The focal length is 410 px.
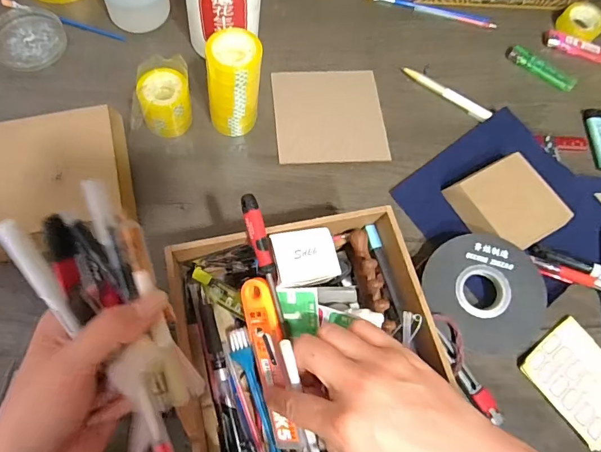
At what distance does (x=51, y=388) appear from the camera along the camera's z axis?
0.203m

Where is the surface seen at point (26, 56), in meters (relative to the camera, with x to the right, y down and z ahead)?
(-0.326, -0.202, 0.442)

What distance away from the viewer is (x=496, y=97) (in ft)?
1.701

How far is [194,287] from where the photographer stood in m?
0.344

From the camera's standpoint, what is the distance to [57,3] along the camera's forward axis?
46.6cm

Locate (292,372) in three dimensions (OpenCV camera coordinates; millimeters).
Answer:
(-7, 97, 288)

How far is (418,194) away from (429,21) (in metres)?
0.253

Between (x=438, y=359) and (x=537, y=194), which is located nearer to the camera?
(x=438, y=359)

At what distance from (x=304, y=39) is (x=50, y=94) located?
0.317 metres

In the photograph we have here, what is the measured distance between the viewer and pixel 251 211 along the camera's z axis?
0.306m

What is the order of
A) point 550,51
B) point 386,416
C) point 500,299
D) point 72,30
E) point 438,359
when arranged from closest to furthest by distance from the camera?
point 386,416
point 438,359
point 500,299
point 72,30
point 550,51

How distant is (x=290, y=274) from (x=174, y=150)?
0.212 m

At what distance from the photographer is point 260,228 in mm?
310

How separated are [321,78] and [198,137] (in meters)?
0.168

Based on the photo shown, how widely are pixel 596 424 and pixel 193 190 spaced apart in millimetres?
421

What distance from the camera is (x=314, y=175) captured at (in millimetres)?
453

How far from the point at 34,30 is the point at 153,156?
23.7 centimetres

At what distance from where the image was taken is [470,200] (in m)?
0.442

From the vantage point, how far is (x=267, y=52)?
490mm

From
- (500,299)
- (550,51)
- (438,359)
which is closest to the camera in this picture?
(438,359)

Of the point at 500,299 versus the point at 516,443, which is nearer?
the point at 516,443

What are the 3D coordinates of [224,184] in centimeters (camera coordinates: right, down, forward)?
(-8.3, -4.5, 43.4)
